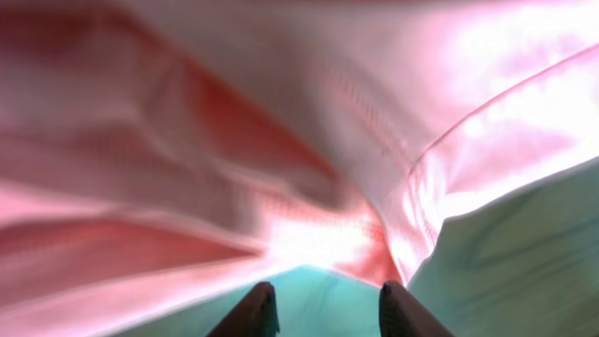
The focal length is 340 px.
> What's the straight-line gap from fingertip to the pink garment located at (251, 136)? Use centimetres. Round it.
7 centimetres
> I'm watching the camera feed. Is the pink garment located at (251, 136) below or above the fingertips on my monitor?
above
